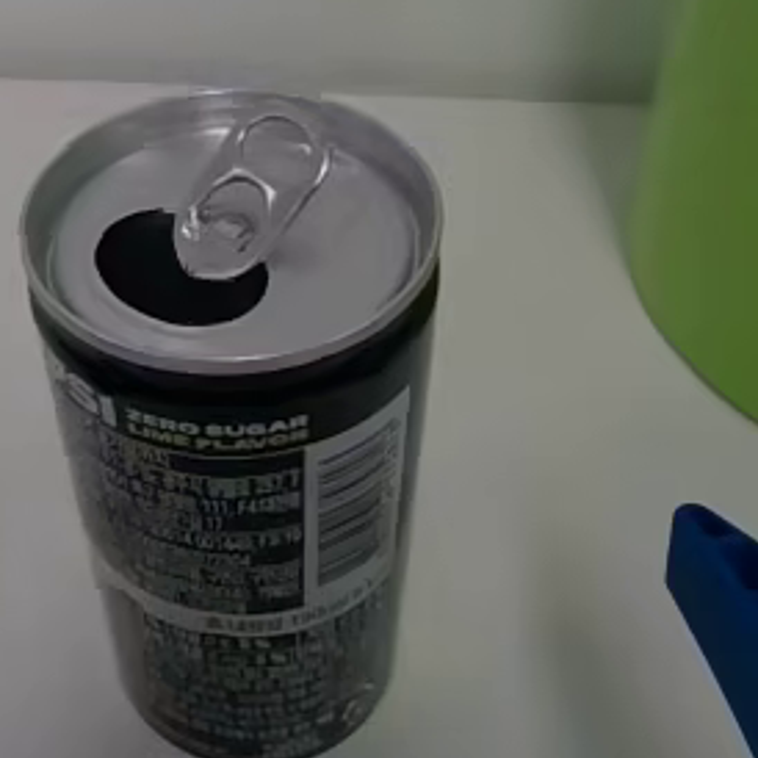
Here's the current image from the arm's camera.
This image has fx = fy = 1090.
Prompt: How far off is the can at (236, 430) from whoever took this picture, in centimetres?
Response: 12.2 centimetres.

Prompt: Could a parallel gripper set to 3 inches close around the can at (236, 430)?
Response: Yes.

